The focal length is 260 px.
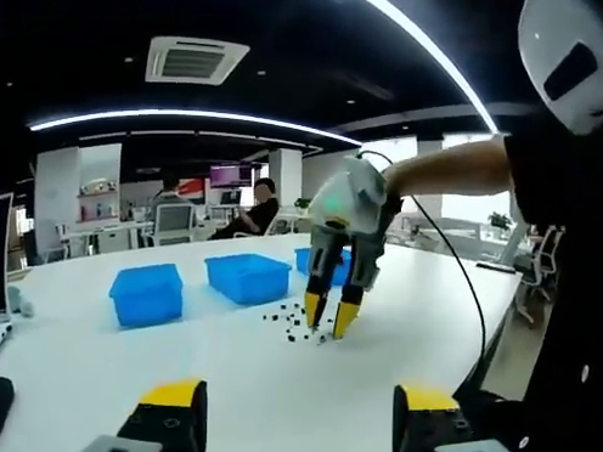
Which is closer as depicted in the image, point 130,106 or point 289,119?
point 130,106

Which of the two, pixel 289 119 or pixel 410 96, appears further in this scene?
pixel 289 119

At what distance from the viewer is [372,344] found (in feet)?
0.940

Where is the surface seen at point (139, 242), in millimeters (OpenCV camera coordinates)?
(-2294, 147, 3114)

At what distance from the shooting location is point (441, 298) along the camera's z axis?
449 millimetres

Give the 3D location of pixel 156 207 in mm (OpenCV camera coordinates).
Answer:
(-1494, -248, 2358)

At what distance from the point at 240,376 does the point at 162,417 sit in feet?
0.595

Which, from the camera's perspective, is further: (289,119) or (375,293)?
(289,119)

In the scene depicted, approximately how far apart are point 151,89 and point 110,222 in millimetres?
2014

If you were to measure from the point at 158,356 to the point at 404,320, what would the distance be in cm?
35.1

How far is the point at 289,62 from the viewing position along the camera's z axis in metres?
2.460

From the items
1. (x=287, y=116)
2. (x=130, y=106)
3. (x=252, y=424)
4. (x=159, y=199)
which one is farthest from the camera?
(x=287, y=116)

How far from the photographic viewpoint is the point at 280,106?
368.9cm

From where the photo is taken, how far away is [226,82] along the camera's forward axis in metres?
2.786

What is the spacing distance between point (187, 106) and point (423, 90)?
3.313 metres

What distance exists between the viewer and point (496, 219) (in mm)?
2545

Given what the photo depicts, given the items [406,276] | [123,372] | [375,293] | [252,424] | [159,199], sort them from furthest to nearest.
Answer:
1. [159,199]
2. [406,276]
3. [375,293]
4. [123,372]
5. [252,424]

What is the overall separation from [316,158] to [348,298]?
5.436 metres

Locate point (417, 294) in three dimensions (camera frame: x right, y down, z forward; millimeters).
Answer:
(239, 133, 473)

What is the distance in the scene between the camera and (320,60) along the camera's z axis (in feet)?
7.936

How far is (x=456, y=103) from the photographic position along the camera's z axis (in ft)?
9.765

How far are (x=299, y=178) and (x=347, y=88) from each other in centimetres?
257.2

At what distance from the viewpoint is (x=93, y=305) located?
1.166 ft
